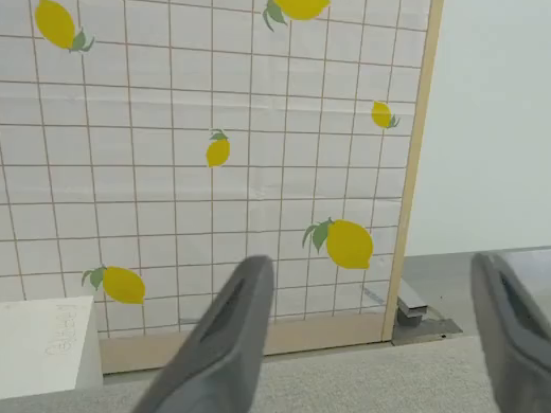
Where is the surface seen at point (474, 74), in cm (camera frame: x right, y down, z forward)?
(37.8, -25.5, 96.9)

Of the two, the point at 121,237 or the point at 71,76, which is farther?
the point at 121,237

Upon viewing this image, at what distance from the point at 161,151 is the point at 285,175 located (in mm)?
172

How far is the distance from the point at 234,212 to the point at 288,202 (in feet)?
0.26

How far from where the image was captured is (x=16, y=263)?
73.7 centimetres

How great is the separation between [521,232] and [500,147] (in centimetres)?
22.8

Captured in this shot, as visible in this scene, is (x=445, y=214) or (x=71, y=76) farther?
(x=445, y=214)

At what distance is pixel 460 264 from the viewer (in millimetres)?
1130

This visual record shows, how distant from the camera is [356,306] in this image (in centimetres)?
87.7

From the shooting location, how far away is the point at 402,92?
2.484 feet

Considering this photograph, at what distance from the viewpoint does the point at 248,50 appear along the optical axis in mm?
697

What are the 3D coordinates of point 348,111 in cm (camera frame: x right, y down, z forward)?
(10.4, -13.7, 75.1)

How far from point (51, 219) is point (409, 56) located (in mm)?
537

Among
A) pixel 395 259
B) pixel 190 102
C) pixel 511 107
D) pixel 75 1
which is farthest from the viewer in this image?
pixel 511 107

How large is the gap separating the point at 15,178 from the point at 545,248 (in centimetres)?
108.4

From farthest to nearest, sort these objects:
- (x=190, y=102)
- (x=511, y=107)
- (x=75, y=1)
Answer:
(x=511, y=107), (x=190, y=102), (x=75, y=1)

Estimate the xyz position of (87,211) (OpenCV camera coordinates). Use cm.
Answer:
(-24.7, 0.7, 73.1)

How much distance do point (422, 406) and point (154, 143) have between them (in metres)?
0.54

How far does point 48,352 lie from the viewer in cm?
65.6

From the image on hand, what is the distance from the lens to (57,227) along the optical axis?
28.78 inches

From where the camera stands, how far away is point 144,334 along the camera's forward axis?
81.6 cm

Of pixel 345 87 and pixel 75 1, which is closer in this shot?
pixel 75 1

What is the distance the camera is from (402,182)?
0.81m
